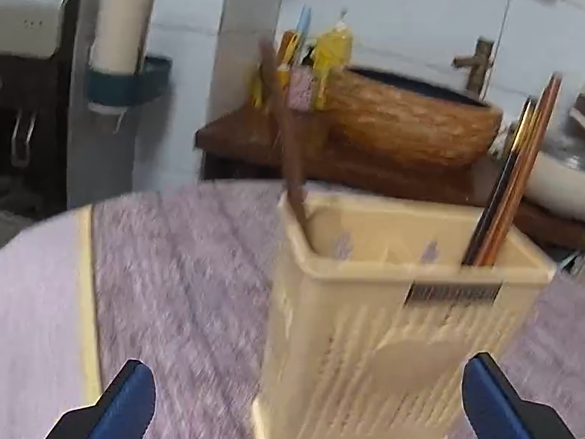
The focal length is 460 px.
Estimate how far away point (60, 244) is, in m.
0.405
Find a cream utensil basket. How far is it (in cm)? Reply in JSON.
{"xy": [378, 321], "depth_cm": 20.3}
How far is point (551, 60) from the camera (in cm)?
104.2
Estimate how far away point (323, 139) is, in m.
0.922
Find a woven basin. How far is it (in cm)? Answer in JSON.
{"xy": [399, 119], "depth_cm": 78.9}
